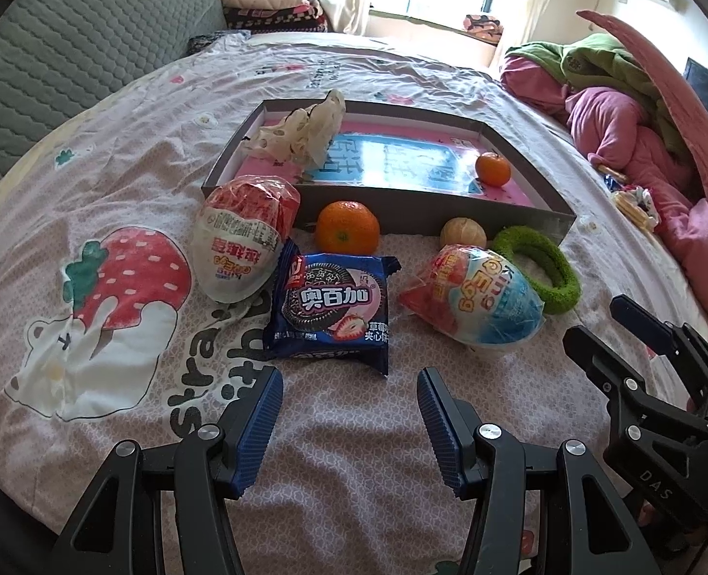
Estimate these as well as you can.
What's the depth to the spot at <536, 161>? I'd say 14.2 inches.
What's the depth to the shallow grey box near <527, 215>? I'd say 8.0 inches.
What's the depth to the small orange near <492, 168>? I'd say 10.2 inches.
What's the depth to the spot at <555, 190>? I'd say 9.3 inches.
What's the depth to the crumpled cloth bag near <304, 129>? I'd say 8.8 inches.
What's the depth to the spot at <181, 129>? I'd say 11.2 inches.
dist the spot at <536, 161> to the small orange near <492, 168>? I'd say 7.3 inches.
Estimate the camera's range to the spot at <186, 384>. I'd say 4.9 inches.
